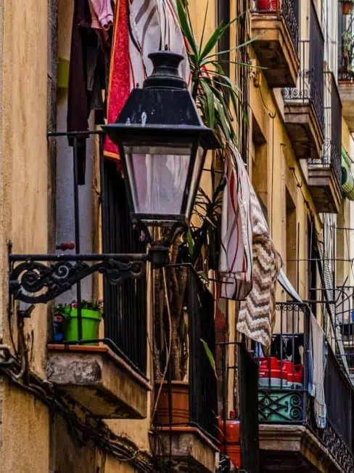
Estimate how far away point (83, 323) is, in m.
9.117
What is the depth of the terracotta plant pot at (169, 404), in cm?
1229.7
